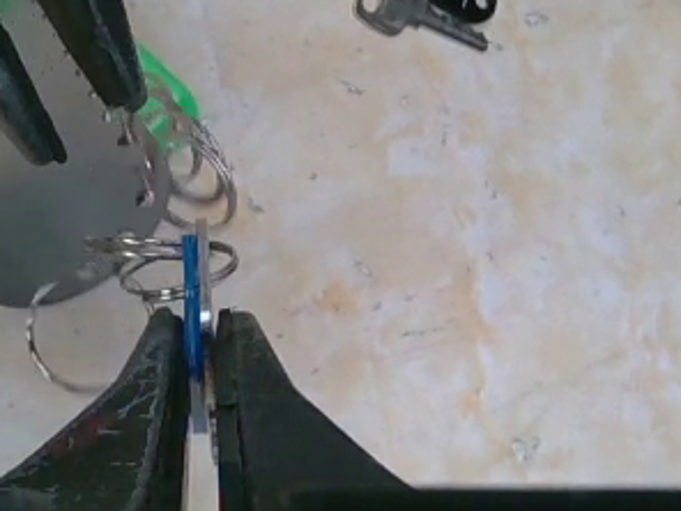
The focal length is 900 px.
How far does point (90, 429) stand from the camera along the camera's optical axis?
0.300 feet

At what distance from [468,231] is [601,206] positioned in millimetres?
58

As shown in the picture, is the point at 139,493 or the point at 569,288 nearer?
the point at 139,493

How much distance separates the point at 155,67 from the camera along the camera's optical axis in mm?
274

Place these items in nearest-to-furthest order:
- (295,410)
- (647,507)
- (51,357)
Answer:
(647,507)
(295,410)
(51,357)

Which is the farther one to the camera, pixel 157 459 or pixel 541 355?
pixel 541 355

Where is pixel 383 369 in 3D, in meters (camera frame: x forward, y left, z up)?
(0.304, -0.013, -0.037)

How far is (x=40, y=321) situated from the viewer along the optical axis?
257mm

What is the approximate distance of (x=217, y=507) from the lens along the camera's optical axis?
2.96 inches

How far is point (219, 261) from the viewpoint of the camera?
0.281 m

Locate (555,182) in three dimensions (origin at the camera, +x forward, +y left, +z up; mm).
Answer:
(337, -77, 27)

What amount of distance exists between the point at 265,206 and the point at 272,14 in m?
0.063

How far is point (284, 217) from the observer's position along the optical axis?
0.291 meters

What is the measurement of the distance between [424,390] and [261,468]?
0.232 metres

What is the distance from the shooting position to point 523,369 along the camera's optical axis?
0.328m

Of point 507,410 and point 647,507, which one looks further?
point 507,410

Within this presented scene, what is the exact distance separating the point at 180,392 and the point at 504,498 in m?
0.075

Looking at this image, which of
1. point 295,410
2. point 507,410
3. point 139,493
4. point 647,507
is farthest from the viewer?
point 507,410

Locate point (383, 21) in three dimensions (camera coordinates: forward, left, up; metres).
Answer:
(0.307, -0.014, 0.080)

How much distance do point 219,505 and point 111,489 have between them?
0.010 meters

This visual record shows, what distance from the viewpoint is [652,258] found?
1.161 ft

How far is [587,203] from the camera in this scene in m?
0.343

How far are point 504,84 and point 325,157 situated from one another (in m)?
0.077
